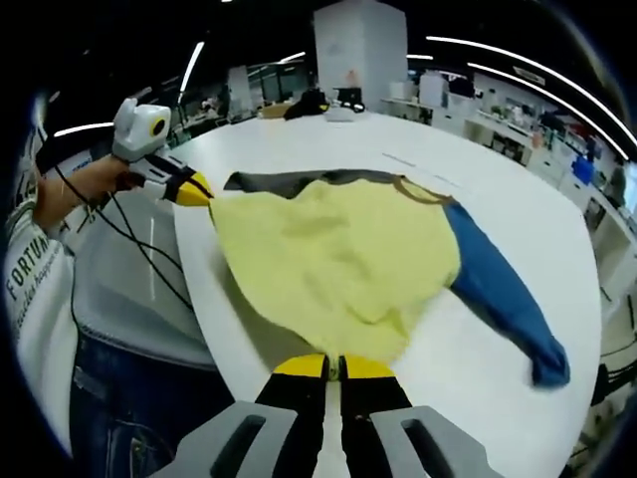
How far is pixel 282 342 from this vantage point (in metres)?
0.212

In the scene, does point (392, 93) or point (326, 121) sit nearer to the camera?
point (326, 121)

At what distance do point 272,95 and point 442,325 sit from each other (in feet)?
19.222

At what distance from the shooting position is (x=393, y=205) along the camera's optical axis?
14.42 inches

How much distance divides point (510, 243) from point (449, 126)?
90.83 inches

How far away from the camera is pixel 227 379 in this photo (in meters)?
0.180

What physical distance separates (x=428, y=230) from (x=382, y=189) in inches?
5.57

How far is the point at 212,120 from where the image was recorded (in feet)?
11.847

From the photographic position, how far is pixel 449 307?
224mm

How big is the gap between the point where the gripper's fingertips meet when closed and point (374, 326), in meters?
0.099

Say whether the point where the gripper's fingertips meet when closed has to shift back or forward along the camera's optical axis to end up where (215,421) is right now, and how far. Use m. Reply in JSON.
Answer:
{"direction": "back", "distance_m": 0.083}

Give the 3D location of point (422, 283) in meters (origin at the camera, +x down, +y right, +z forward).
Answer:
(0.033, 0.118, 0.248)

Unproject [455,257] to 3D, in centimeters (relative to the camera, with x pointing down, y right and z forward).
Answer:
(0.1, 18.0, 26.4)

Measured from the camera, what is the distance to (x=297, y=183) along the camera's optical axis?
0.439 metres

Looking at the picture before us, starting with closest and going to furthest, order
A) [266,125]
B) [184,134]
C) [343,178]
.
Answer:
[343,178] → [266,125] → [184,134]

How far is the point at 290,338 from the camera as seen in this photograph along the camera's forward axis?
0.214 m

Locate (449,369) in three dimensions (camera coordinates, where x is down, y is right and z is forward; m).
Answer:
(0.119, 0.126, 0.173)

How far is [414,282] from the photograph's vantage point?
0.824 feet

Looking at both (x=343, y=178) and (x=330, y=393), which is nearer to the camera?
(x=330, y=393)

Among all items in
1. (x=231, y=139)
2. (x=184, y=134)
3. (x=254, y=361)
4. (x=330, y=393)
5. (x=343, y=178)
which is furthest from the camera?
(x=184, y=134)

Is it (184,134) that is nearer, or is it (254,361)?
(254,361)

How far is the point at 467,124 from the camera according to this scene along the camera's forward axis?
65.87 inches

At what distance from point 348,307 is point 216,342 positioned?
0.536 feet

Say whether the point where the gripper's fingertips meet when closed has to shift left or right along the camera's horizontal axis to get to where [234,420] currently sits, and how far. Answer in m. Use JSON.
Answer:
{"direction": "left", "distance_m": 0.041}

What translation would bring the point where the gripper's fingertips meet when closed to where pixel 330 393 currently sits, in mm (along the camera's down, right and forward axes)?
(75, -10, 44)

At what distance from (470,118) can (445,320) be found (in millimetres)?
2515

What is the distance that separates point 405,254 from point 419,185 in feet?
0.738
